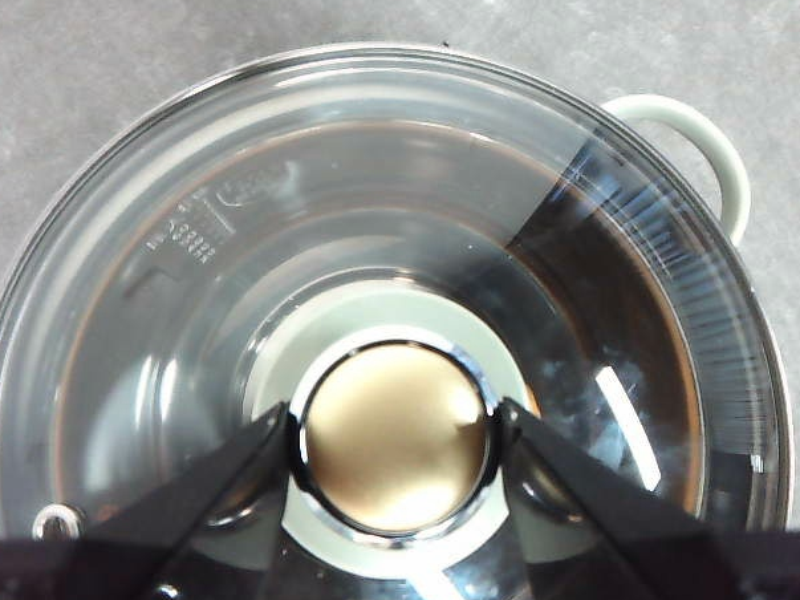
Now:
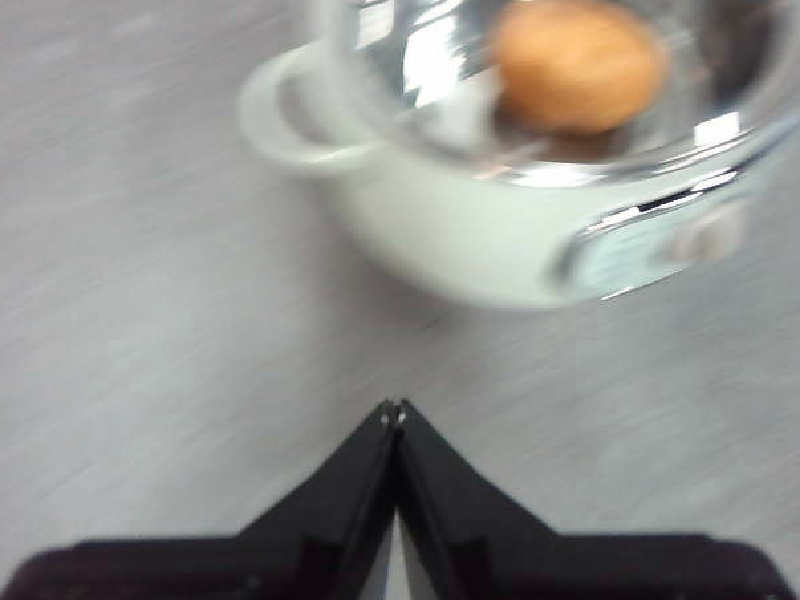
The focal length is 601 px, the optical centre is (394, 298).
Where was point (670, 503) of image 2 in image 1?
out of view
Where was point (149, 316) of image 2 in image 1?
out of view
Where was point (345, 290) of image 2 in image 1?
out of view
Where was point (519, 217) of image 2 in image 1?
out of view
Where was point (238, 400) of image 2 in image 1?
out of view
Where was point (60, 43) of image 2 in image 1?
out of view
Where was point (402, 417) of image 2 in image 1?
on the gripper
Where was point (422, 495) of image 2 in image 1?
on the gripper
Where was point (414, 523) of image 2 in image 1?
on the gripper
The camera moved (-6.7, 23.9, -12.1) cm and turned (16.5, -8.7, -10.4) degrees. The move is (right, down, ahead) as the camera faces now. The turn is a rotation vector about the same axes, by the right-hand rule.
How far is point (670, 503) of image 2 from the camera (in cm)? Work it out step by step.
In image 1: out of view, so can't triangulate
Depth by eye ≈ 31.1 cm
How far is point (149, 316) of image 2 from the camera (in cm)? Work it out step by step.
In image 1: out of view, so can't triangulate
Depth by eye ≈ 38.1 cm
